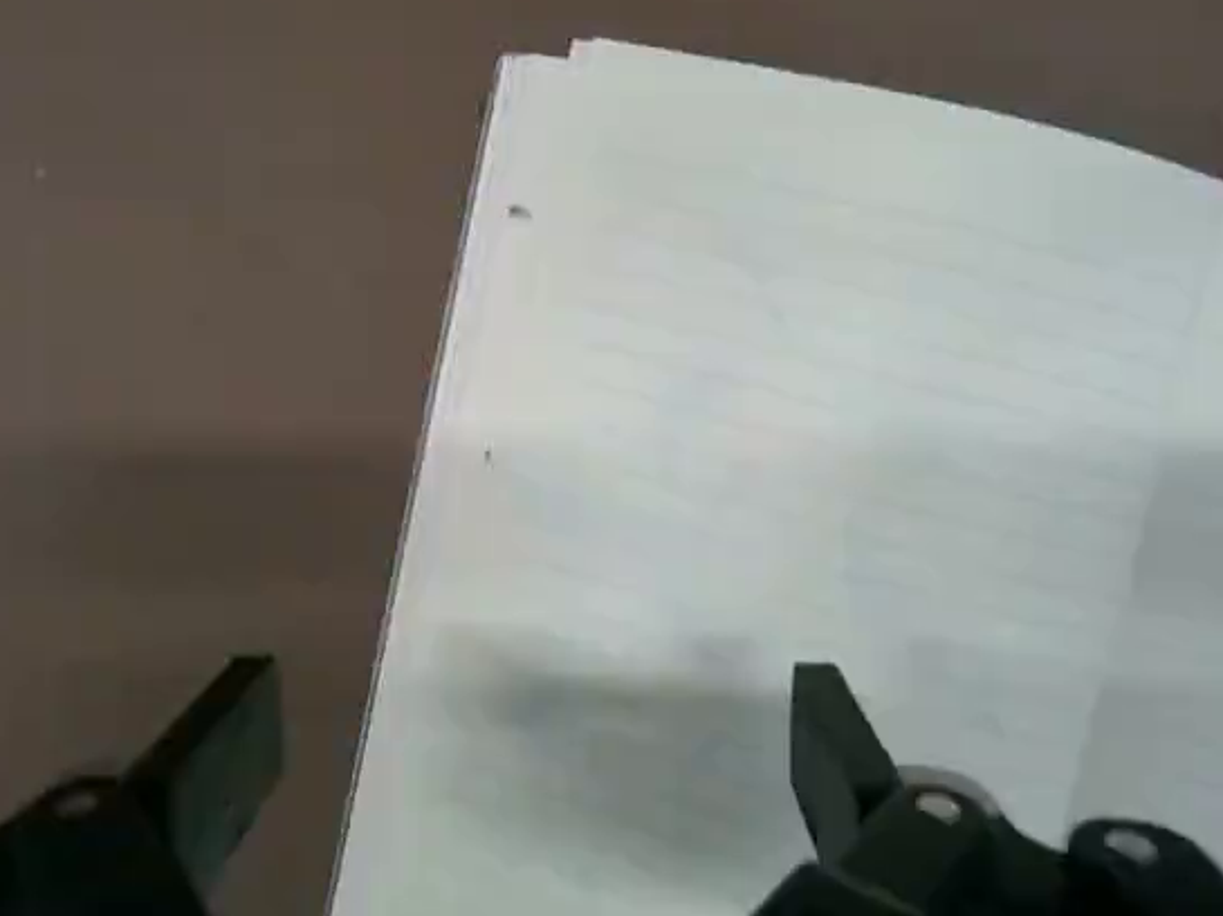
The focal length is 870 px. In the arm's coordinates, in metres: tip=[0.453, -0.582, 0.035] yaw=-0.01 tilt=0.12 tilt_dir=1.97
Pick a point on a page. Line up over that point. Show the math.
Page: pixel (1194, 750)
Where the gripper would land: (559, 621)
Offset right in the image ≈ 0.131 m
Offset up in the image ≈ -0.025 m
Image right, in the arm's axes = (cos(yaw), sin(yaw)) = (cos(-0.01), sin(-0.01)) = (1.000, -0.010)
Image up, in the arm's axes = (-sin(yaw), cos(yaw)) = (0.010, 1.000)
Move = offset right · image right + offset up · image up = 0.131 · (1.000, -0.010) + (-0.025) · (0.010, 1.000) = (0.131, -0.026) m
Target = tip + move = (0.453, -0.582) + (0.131, -0.026) = (0.584, -0.608) m
Length of the move = √(0.131² + (-0.026)²) = 0.134 m
Lined up before moving (within 0.02 m)? 0.134 ≥ 0.02, so no
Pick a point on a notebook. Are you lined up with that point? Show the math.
Notebook: pixel (905, 389)
Where the gripper would land: (559, 621)
Offset right in the image ≈ 0.072 m
Offset up in the image ≈ 0.051 m
Image right, in the arm's axes = (cos(yaw), sin(yaw)) = (cos(-0.01), sin(-0.01)) = (1.000, -0.010)
Image up, in the arm's axes = (-sin(yaw), cos(yaw)) = (0.010, 1.000)
Move = offset right · image right + offset up · image up = 0.072 · (1.000, -0.010) + 0.051 · (0.010, 1.000) = (0.073, 0.050) m
Target = tip + move = (0.453, -0.582) + (0.073, 0.050) = (0.526, -0.532) m
Length of the move = √(0.073² + 0.050²) = 0.088 m
Lined up (within 0.02 m)? 0.088 ≥ 0.02, so no
